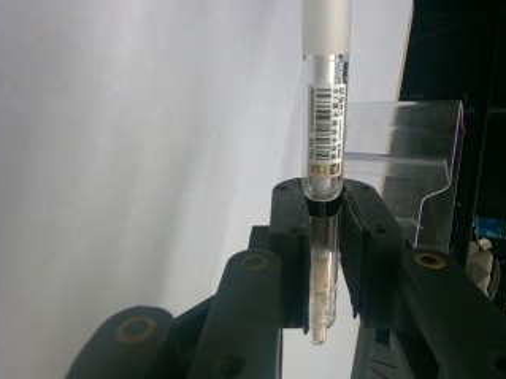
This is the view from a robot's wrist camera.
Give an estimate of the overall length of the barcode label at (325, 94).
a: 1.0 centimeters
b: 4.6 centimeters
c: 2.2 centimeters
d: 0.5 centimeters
c
